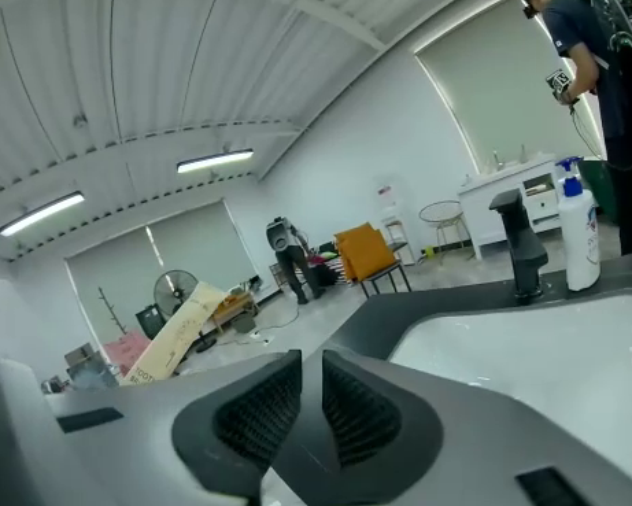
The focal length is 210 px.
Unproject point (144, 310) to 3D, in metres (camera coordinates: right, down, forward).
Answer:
(-2.751, 0.942, 2.686)

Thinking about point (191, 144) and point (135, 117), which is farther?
point (191, 144)

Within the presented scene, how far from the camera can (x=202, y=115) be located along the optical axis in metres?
2.14

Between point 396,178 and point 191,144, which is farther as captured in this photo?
point 396,178

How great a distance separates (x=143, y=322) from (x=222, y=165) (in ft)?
10.51

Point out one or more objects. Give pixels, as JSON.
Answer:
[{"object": "basin", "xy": [553, 348]}, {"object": "black faucet", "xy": [527, 246]}, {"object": "white bottle", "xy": [579, 235]}]

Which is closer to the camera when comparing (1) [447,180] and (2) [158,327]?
(1) [447,180]

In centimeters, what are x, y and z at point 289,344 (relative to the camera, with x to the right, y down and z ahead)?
(-29.2, 104.8, 223.2)

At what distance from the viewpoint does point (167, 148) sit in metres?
2.10

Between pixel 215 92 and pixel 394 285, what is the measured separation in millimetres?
3019

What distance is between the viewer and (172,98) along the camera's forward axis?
160.6 cm

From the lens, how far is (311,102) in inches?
115.65

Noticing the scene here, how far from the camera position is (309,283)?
10.804ft

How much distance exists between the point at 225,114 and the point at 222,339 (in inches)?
139.12

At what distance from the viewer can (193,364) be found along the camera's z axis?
2.67m

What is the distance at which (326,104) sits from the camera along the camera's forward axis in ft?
9.24

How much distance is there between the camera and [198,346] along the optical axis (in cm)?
324.6

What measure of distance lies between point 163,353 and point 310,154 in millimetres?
3930
